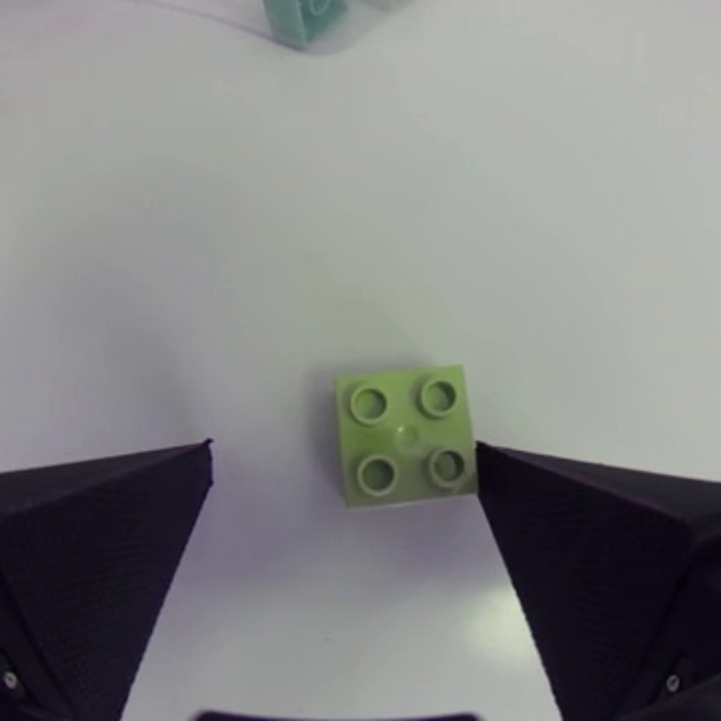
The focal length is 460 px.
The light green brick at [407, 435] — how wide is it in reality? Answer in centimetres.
About 3.2 cm
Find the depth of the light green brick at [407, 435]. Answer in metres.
About 0.106 m
